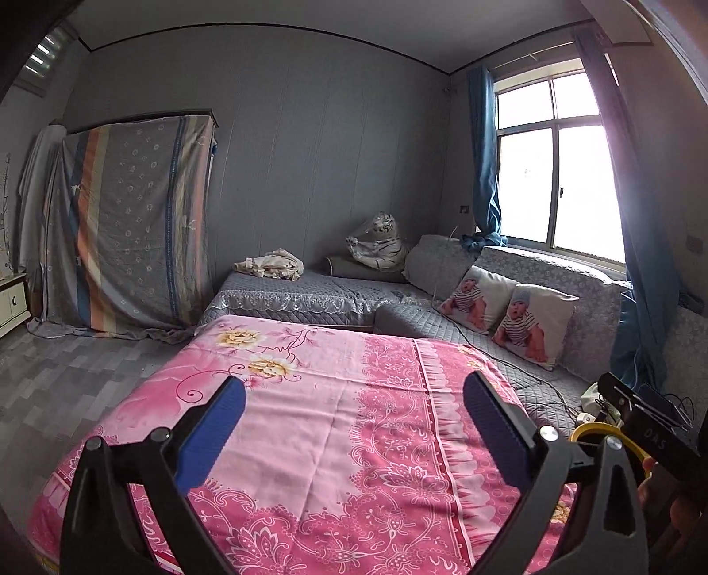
(1) Depth reading at pixel (x=568, y=406)?
Solution: Around 0.64 meters.
(2) How far does the camera sit from pixel (x=354, y=75)?
Solution: Around 2.03 meters.
(3) Need the farther of pixel (x=558, y=219) and pixel (x=480, y=142) from the camera.
Solution: Pixel (x=480, y=142).
(4) Which one's further back, pixel (x=172, y=451) or pixel (x=140, y=180)?
Solution: Pixel (x=140, y=180).
(5) Can you tell how far pixel (x=301, y=104) is from the camera?
Solution: Around 1.99 meters.
(6) Tell me how far it is between pixel (x=172, y=451) and pixel (x=140, y=180).
Solution: Around 2.13 meters.
(7) how far away is pixel (x=301, y=104) from pixel (x=354, y=75)
Solution: Around 0.66 meters.
